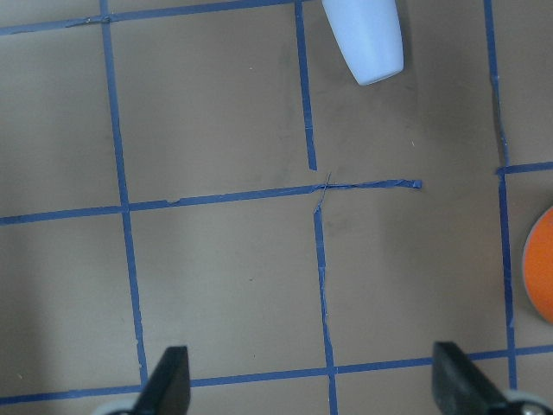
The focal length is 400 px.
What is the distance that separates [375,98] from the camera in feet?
1.665

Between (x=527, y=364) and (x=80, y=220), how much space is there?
608 millimetres

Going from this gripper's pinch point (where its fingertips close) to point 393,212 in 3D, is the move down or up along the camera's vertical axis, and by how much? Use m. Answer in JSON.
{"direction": "up", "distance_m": 0.054}

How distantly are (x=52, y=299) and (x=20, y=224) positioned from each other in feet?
0.347

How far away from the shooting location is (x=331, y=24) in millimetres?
462

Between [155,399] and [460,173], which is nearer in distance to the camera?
[155,399]

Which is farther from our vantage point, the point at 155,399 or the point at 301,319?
the point at 301,319

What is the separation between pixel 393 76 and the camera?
506 mm

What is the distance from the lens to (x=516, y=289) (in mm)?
515

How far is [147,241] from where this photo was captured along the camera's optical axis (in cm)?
51.7

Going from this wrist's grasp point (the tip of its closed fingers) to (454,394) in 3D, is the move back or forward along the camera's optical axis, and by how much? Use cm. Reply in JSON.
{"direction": "back", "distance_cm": 3.3}

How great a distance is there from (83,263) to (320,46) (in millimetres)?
411

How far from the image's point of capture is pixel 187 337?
1.710 feet

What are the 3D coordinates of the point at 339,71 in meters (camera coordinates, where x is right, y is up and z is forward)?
(0.078, 0.174, 0.506)

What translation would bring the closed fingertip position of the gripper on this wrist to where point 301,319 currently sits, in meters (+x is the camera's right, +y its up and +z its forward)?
(0.018, -0.085, 0.359)

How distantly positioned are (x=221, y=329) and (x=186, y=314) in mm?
50

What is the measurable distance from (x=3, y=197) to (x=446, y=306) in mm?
589

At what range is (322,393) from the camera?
1.716 ft

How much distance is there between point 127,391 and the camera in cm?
52.5

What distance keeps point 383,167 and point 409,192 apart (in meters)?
0.047

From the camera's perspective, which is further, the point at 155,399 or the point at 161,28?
the point at 161,28

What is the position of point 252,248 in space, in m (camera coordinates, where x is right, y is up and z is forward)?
(-0.032, -0.051, 0.516)

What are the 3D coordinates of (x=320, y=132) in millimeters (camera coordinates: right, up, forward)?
(55, 97, 509)

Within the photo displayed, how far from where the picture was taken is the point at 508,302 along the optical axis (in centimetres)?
51.6

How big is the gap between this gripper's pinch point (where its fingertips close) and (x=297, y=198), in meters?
0.360
